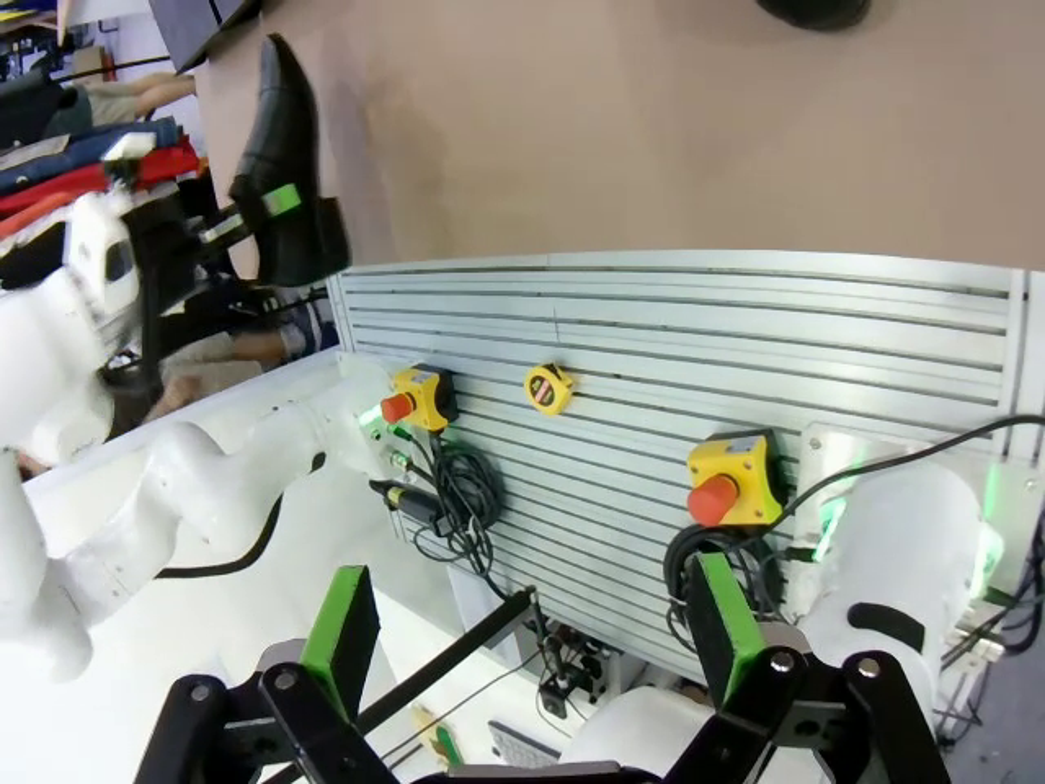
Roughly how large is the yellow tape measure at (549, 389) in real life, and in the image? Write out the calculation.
Physical span ≈ 6.0 cm
Edges: (549, 365), (549, 414)
Span in the image = 414 - 365 = 49 px
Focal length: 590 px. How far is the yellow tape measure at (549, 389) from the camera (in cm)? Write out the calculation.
Distance from the camera = focal length · physical span / span in the image = 590 · 6.0 / 49 = 72.2 cm
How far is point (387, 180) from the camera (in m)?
0.571
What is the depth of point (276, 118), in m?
0.501
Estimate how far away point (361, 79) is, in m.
0.537
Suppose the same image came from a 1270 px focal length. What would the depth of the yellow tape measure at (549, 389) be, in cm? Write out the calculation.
Distance from the camera = focal length · physical span / span in the image = 1270 · 6.0 / 49 = 155.5 cm
